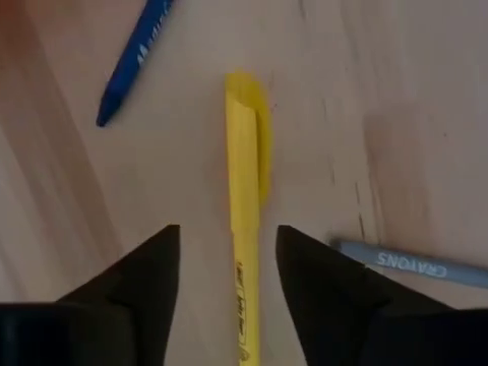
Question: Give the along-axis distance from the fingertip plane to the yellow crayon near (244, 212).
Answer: 2.1 centimeters

